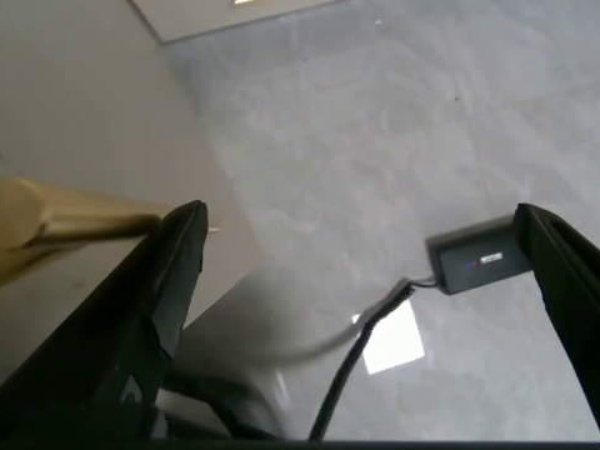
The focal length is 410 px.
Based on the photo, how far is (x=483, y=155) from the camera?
2.470ft

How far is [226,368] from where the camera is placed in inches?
29.86

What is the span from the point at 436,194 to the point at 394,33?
1.064 feet

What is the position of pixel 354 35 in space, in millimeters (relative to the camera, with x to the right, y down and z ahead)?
(105, -363, 775)

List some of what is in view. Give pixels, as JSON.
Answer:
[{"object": "gold bar handle", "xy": [48, 219]}]

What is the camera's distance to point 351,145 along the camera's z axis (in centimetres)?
75.8

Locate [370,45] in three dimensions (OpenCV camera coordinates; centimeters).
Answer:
(13.7, -34.5, 77.4)

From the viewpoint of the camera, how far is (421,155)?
2.482ft

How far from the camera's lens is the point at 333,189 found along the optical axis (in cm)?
75.6

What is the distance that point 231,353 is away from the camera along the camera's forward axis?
758 millimetres

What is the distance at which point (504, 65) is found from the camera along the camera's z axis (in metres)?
0.761

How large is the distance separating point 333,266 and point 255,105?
0.330 metres

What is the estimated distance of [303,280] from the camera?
75.6 cm

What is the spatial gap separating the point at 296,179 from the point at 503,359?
52.1 cm

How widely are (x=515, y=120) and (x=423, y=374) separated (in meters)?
0.517
